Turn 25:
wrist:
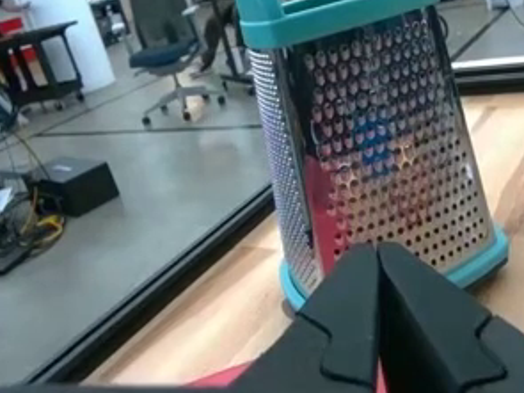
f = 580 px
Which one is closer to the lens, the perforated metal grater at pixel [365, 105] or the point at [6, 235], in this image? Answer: the perforated metal grater at pixel [365, 105]
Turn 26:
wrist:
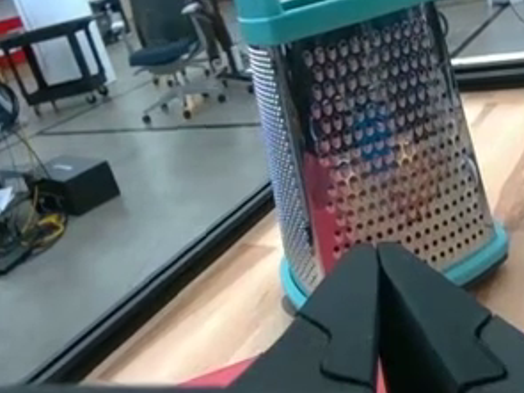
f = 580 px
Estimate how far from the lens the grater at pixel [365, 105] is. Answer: 0.32 metres
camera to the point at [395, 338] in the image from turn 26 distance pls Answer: 0.09 metres
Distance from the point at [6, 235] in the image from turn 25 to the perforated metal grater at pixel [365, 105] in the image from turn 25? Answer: 3.04 metres
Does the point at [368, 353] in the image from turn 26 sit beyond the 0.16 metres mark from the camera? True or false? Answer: false
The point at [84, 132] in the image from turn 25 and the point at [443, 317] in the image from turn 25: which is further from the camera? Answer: the point at [84, 132] in the image from turn 25
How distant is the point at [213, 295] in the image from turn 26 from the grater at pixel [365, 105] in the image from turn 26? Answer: 0.21 metres
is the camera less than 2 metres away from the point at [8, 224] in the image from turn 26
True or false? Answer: false
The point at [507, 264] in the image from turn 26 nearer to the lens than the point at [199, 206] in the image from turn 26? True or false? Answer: true
